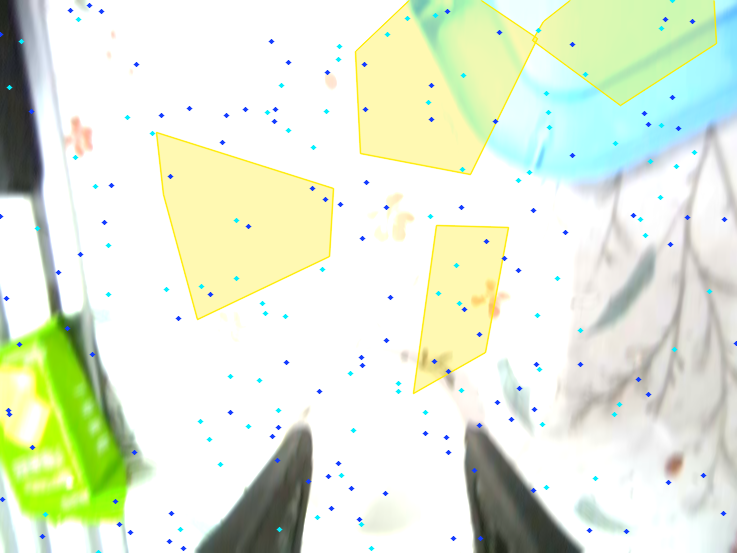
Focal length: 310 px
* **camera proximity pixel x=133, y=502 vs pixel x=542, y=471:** pixel x=542, y=471
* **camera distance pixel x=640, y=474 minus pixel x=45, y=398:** -2.1 centimetres
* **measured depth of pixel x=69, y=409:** 13.5 centimetres
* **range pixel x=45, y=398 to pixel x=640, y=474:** 23.4 centimetres
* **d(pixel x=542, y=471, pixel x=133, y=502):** 18.5 centimetres
